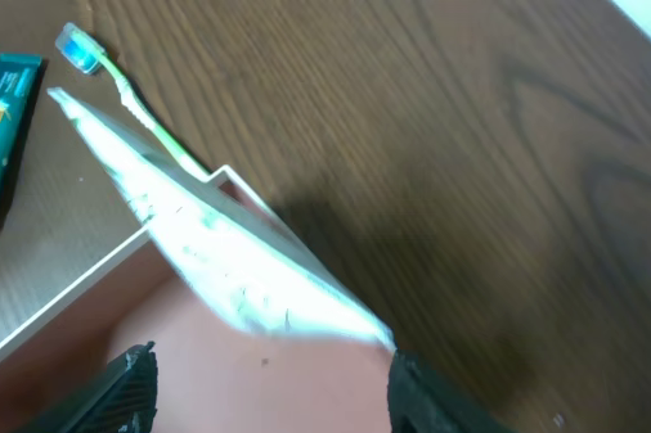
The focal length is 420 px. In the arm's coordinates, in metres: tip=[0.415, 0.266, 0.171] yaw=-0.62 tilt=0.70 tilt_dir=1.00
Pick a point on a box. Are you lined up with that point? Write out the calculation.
Box: pixel (266, 398)
Going straight down, the gripper lands at: (278, 357)
Error right in the picture ≈ -0.007 m
Error up in the picture ≈ -0.025 m
Picture right, in the arm's axes = (cos(yaw), sin(yaw)) = (cos(-0.62), sin(-0.62)) = (0.814, -0.581)
Picture up, in the arm's axes = (-sin(yaw), cos(yaw)) = (0.581, 0.814)
Move = error right × picture right + error up × picture up = -0.007 × (0.814, -0.581) + (-0.025) × (0.581, 0.814) = (-0.020, -0.016) m
New position = tip + move = (0.415, 0.266) + (-0.020, -0.016) = (0.395, 0.250) m
Length of the move = √((-0.020)² + (-0.016)²) = 0.026 m
Lined up (within 0.02 m)? 0.026 ≥ 0.02, so no
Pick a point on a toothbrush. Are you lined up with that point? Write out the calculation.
Toothbrush: pixel (86, 55)
Going straight down, the gripper lands at: (278, 357)
Error right in the picture ≈ -0.145 m
Error up in the picture ≈ 0.217 m
Picture right, in the arm's axes = (cos(yaw), sin(yaw)) = (cos(-0.62), sin(-0.62)) = (0.814, -0.581)
Picture up, in the arm's axes = (-sin(yaw), cos(yaw)) = (0.581, 0.814)
Move = error right × picture right + error up × picture up = -0.145 × (0.814, -0.581) + 0.217 × (0.581, 0.814) = (0.008, 0.261) m
New position = tip + move = (0.415, 0.266) + (0.008, 0.261) = (0.423, 0.527) m
Length of the move = √(0.008² + 0.261²) = 0.261 m
Lined up (within 0.02 m)? 0.261 ≥ 0.02, so no
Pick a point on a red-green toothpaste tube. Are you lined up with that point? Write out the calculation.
Red-green toothpaste tube: pixel (16, 72)
Going straight down, the gripper lands at: (278, 357)
Error right in the picture ≈ -0.199 m
Error up in the picture ≈ 0.205 m
Picture right, in the arm's axes = (cos(yaw), sin(yaw)) = (cos(-0.62), sin(-0.62)) = (0.814, -0.581)
Picture up, in the arm's axes = (-sin(yaw), cos(yaw)) = (0.581, 0.814)
Move = error right × picture right + error up × picture up = -0.199 × (0.814, -0.581) + 0.205 × (0.581, 0.814) = (-0.043, 0.282) m
New position = tip + move = (0.415, 0.266) + (-0.043, 0.282) = (0.372, 0.548) m
Length of the move = √((-0.043)² + 0.282²) = 0.285 m
Lined up (within 0.02 m)? 0.285 ≥ 0.02, so no
